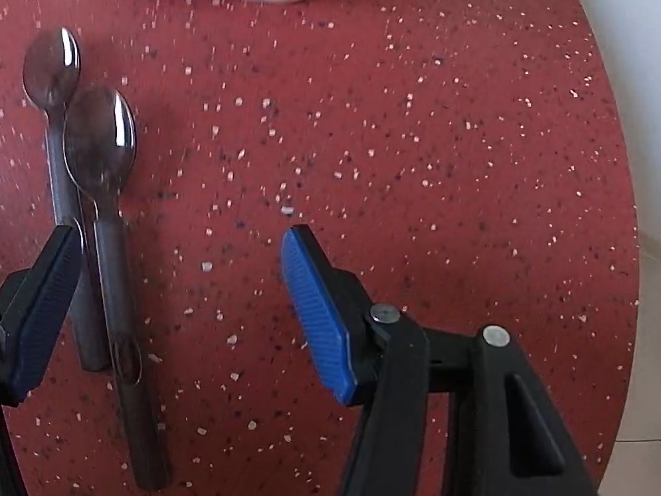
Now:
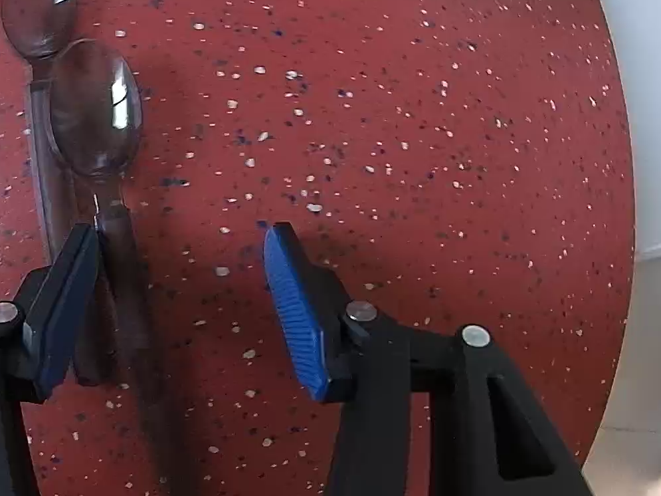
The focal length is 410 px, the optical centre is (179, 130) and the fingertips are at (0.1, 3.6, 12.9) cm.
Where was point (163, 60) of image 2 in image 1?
[159, 99]
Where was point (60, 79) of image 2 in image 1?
[72, 118]
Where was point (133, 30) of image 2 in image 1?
[134, 77]
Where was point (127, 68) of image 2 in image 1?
[125, 104]
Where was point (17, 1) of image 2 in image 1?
[40, 60]
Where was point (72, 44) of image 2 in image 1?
[84, 91]
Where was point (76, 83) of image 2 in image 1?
[85, 120]
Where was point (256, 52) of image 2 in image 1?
[235, 87]
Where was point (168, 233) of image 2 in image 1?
[161, 236]
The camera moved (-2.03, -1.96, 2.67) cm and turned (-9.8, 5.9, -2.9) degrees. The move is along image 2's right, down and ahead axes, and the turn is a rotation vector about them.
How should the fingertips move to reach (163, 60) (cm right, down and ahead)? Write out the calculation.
Match in image 1: (159, 99)
Lens distortion: small
Without the rotation = (159, 99) rotated by (9.8, -5.9, 2.9) degrees = (119, 24)
Shift in x = 119 - 163 = -44 px
Pixels from centre = 119 - 179 = -60 px
Depth = (focal length * move right - pixels from centre * move ahead) / shift = (410 * (-2.03) - (-60) * 2.67) / (-44) = (-832.3 - (-160.2)) / (-44) = -672.1 / (-44) = 15.3 cm
Right of the camera = (x - centre x) * depth / focal length = (163 - 179) * 15.3 / 410 = -0.6 cm
Down from the camera = (y - centre y) * depth / focal length = (60 - 130) * 15.3 / 410 = -2.6 cm
From the fingertips = (right, down, depth) - fingertips = (-0.6, -2.6, 15.3) - (0.1, 3.6, 12.9) = (-0.7, -6.2, 2.4) cm
Between the fingers? no
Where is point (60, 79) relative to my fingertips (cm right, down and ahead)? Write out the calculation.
Match in image 1: (72, 118)
Lens distortion: small
Without the rotation = (72, 118) rotated by (9.8, -5.9, 2.9) degrees = (25, 38)
Shift in y = 38 - 79 = -41 px
Pixels from centre = 38 - 130 = -92 px
Depth = (focal length * move down - pixels from centre * move ahead) / shift = (410 * (-1.96) - (-92) * 2.67) / (-41) = (-803.6 - (-245.64)) / (-41) = -557.96 / (-41) = 13.6 cm
Right of the camera ~ -4.1 cm
Down from the camera ~ -1.8 cm
From the fingertips = (right, down, depth) - fingertips = (-4.1, -1.8, 13.6) - (0.1, 3.6, 12.9) = (-4.2, -5.4, 0.7) cm
Between the fingers? no
